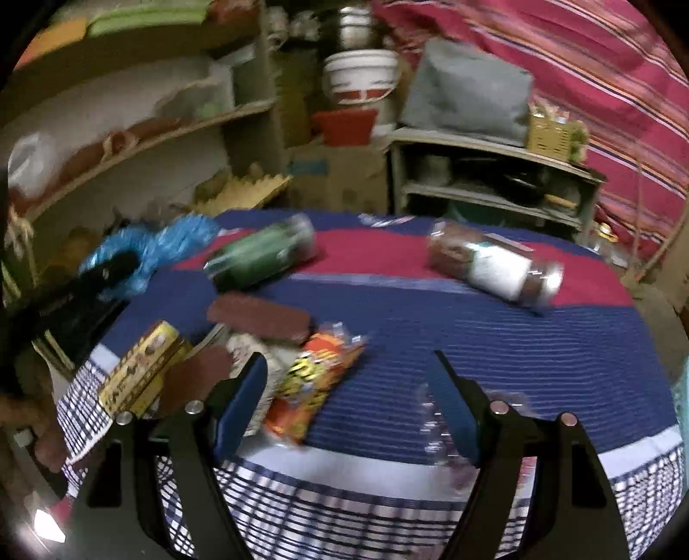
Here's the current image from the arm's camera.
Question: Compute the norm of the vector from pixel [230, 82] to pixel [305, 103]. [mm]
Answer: 344

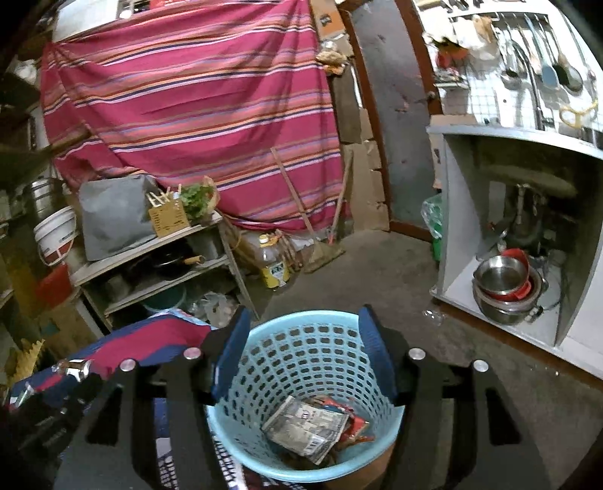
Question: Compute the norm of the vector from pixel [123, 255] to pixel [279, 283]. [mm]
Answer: 840

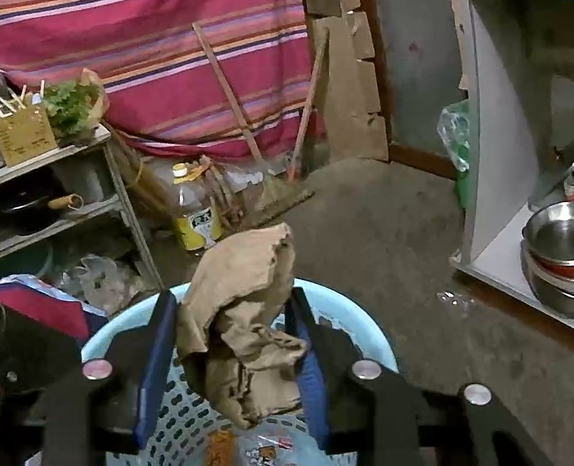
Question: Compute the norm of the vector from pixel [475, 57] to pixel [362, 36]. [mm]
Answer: 1029

